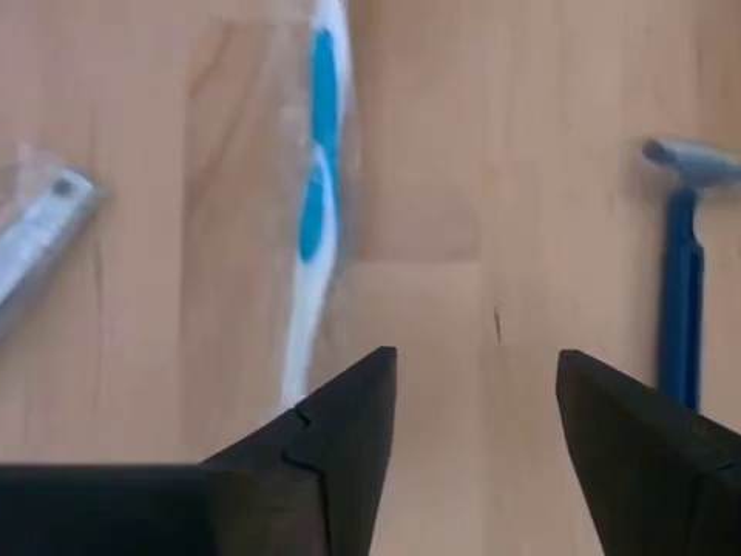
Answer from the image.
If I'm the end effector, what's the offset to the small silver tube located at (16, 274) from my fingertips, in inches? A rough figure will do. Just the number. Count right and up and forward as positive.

(-5, 0, 2)

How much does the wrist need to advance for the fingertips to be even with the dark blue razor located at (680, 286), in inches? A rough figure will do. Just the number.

2

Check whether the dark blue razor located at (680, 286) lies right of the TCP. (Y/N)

Y

